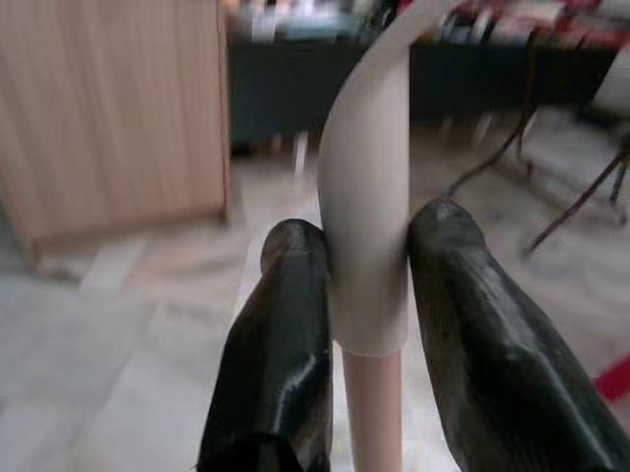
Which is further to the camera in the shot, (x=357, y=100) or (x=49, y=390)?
(x=49, y=390)

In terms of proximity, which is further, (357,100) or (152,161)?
(152,161)

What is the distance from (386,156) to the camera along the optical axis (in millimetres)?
91

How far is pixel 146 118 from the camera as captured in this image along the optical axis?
971mm

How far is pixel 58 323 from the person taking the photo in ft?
3.016

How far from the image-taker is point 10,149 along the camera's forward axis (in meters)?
0.878

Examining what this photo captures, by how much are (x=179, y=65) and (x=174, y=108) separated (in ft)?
0.340

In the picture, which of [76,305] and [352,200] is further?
[76,305]

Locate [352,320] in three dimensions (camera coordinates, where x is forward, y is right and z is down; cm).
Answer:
(10.1, 0.9, 2.3)

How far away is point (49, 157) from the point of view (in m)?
0.919

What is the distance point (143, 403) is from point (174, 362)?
0.100 meters

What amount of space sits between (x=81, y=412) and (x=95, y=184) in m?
0.530

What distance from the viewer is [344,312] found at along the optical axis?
101mm

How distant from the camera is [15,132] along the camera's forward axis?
2.847ft

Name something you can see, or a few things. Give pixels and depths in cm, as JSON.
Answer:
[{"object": "beige curved-top handle", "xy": [368, 197], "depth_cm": 8.9}]

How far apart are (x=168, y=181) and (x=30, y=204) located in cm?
32.3

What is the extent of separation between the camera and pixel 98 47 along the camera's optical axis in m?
0.855

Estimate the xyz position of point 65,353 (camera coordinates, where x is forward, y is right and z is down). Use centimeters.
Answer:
(86.9, -54.7, 26.9)
